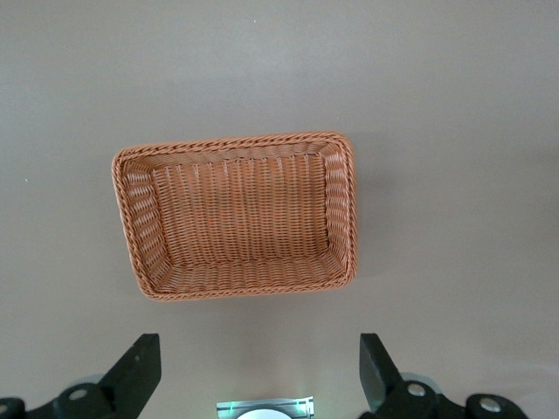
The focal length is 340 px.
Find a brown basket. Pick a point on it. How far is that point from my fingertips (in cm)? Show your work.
Where the fingertips would meet: at (261, 341), depth ≈ 16.4 cm
Brown basket: at (247, 216), depth ≈ 55.4 cm
Ahead = object depth - fingertip depth = 55.4 - 16.4 = 39.0 cm
Right of the fingertips ≈ -4.6 cm
Down from the fingertips ≈ -5.8 cm
Distance = √(ahead² + right² + down²) = √(39.0² + (-4.6)² + (-5.8)²) = 39.7 cm
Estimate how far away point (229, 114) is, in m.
0.510
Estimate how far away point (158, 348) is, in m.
0.150
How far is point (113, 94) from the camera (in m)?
0.499
